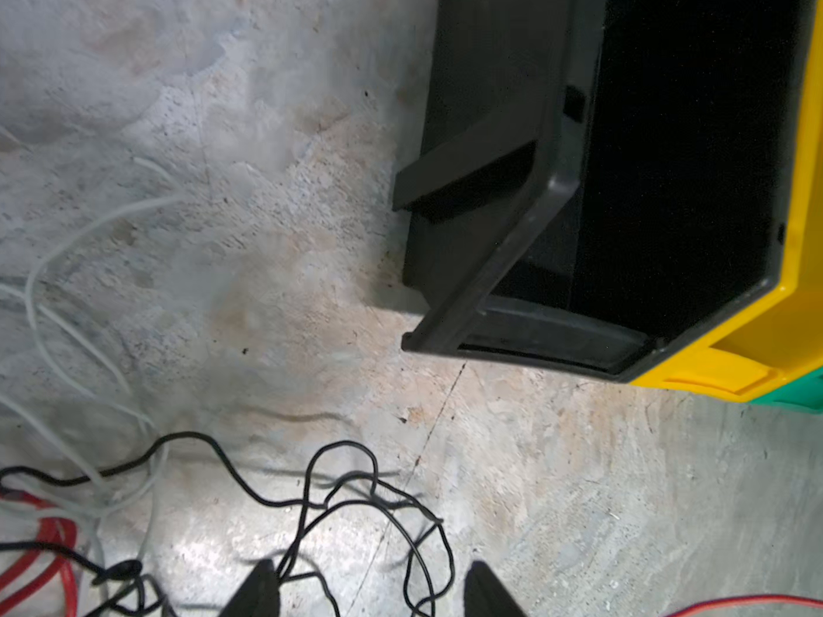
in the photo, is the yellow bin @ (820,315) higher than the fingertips Yes.
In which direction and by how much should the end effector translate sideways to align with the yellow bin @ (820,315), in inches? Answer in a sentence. The lateral shift required before the jaws line up with the yellow bin @ (820,315) is 9.4 in right.
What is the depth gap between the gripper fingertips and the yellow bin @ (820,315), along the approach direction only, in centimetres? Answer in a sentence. The along-axis distance from the fingertips to the yellow bin @ (820,315) works out to 12.8 cm.
